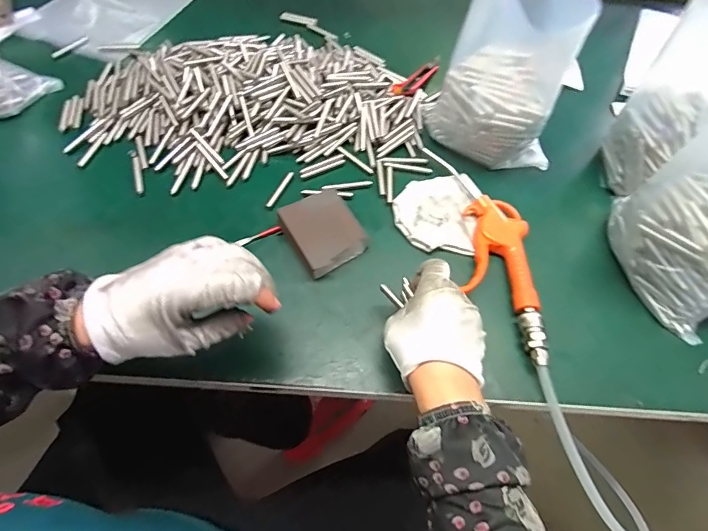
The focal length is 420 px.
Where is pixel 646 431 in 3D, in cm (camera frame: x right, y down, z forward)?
(79.5, 44.9, 114.6)

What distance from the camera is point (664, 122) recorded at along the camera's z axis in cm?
45.3

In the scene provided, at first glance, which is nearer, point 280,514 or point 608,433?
point 280,514

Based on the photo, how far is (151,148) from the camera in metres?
0.516

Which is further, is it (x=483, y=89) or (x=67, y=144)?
(x=67, y=144)

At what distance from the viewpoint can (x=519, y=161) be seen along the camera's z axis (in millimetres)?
534

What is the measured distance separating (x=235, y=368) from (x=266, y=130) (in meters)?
0.300

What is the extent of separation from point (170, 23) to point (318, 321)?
591 millimetres

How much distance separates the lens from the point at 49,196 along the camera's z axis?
493 mm

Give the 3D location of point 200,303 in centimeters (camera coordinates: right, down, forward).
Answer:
(-10.0, 2.4, 27.6)

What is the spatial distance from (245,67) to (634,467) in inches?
52.77

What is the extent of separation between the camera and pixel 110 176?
19.61 inches

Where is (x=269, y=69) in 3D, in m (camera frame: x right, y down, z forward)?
(-0.114, -0.263, 0.554)

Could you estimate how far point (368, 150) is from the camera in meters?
0.531

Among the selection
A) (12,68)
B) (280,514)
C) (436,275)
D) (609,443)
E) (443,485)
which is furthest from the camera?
(609,443)

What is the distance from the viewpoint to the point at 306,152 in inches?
20.54

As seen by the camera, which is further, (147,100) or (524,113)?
(147,100)

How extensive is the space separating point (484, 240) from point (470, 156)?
0.136m

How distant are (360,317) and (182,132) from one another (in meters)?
0.329

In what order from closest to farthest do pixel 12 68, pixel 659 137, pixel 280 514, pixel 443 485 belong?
pixel 443 485 → pixel 659 137 → pixel 280 514 → pixel 12 68

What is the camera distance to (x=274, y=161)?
51.9 cm

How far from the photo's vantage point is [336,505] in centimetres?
50.7
